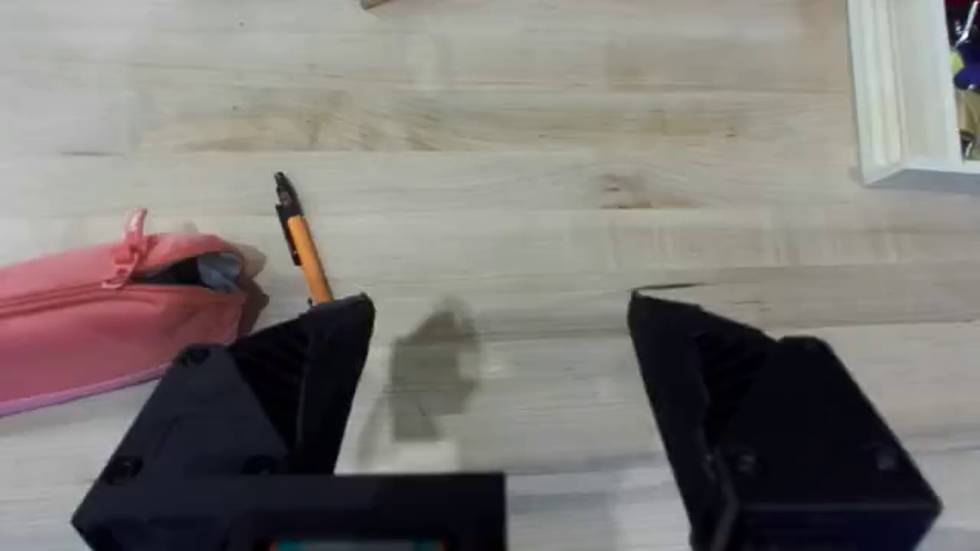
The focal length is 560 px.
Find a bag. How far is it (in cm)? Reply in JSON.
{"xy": [107, 305], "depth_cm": 28.2}
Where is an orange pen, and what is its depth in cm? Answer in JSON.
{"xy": [303, 253], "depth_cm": 36.9}
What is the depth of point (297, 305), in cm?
37.3
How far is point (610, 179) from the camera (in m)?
0.410
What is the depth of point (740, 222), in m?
0.415
